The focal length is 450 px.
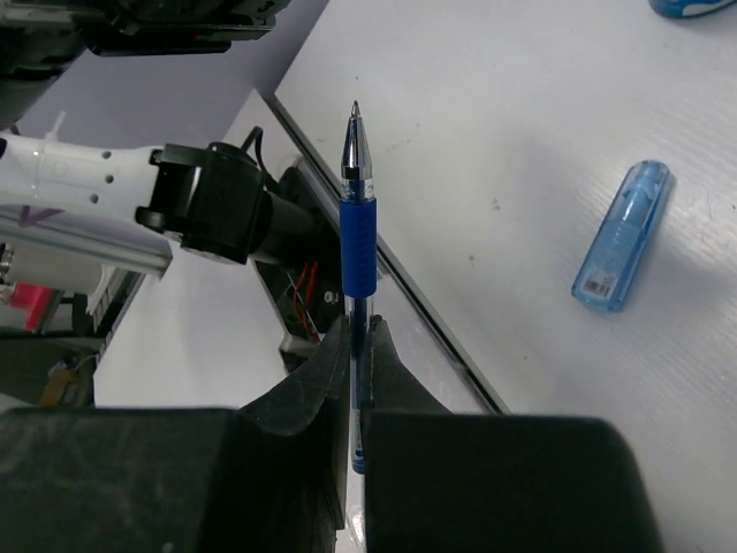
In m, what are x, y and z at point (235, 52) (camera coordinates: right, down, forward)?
(-0.185, -0.286, 0.581)

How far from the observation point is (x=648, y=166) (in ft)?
0.788

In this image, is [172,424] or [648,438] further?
[648,438]

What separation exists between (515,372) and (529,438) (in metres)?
0.257

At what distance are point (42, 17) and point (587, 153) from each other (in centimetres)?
26.9

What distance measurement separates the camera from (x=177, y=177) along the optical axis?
1.103 ft

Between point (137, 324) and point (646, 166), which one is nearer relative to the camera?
point (646, 166)

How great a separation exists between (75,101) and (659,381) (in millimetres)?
655

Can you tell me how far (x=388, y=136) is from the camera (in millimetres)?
409

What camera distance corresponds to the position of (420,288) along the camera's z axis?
0.342m

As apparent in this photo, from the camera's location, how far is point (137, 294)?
2.512 feet

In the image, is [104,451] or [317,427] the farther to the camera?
[317,427]

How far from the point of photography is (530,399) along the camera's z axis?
0.867ft

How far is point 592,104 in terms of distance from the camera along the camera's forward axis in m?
0.281

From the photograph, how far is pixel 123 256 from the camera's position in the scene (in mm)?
648

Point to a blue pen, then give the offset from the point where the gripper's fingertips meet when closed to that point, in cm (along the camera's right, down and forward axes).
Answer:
[358, 218], offset (0.0, -3.4, -2.6)

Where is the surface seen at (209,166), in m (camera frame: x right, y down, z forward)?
(-0.126, -0.079, 0.334)

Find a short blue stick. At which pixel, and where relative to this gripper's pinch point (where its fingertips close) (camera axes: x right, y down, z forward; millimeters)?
(622,236), offset (135, -38, 89)

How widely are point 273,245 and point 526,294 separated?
0.219 m
